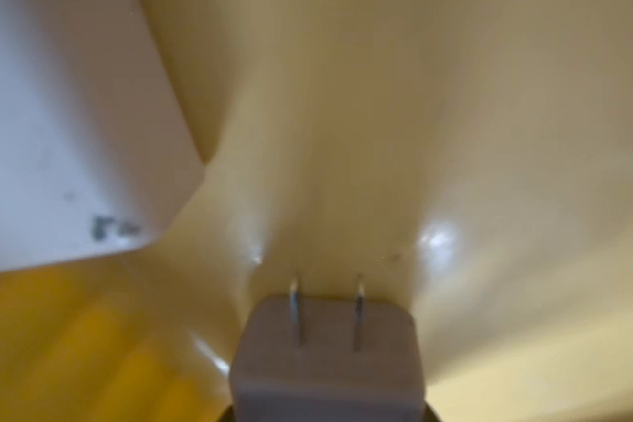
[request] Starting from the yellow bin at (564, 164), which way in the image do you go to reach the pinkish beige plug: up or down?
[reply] Down.
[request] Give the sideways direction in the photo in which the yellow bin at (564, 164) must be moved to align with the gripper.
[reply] Left.
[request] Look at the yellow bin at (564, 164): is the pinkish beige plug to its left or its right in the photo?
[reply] Left.
